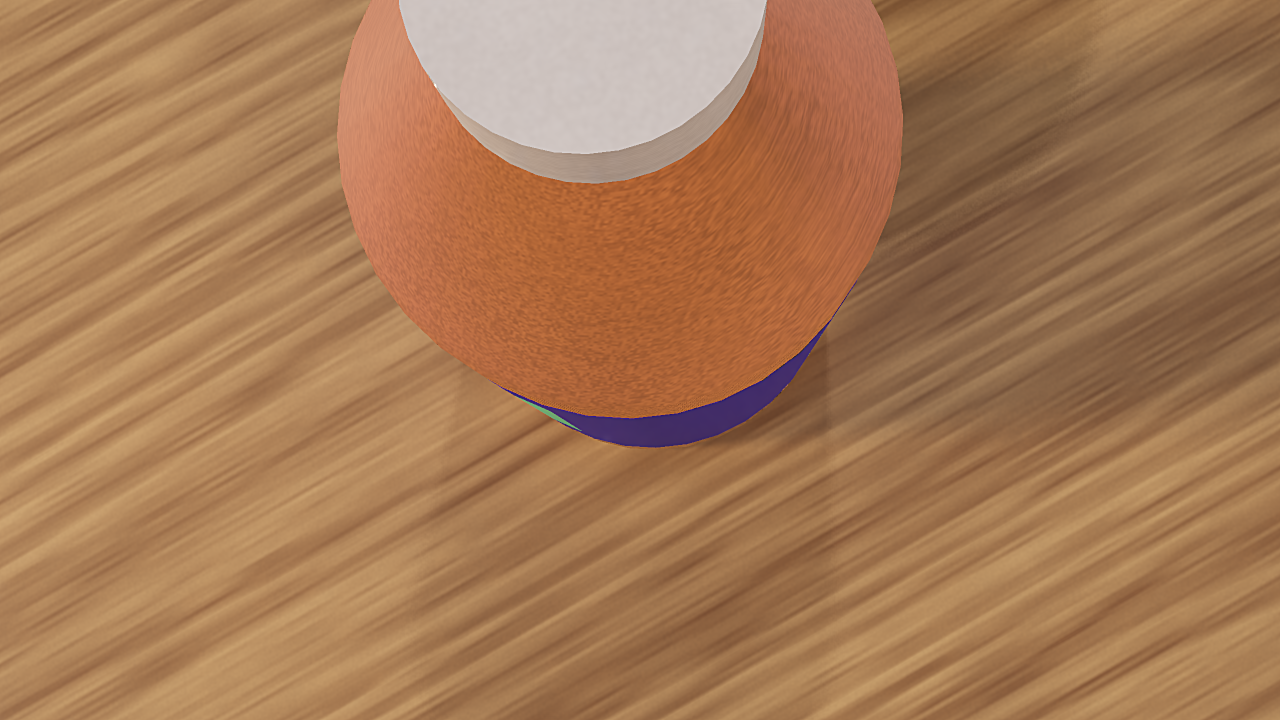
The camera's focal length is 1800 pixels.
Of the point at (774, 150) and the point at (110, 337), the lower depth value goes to the point at (774, 150).
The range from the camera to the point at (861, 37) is 19 cm.
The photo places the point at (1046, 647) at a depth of 33 cm.
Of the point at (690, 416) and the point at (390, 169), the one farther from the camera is the point at (690, 416).
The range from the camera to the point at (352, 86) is 20 cm.
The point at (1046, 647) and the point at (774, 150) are 18 cm apart.
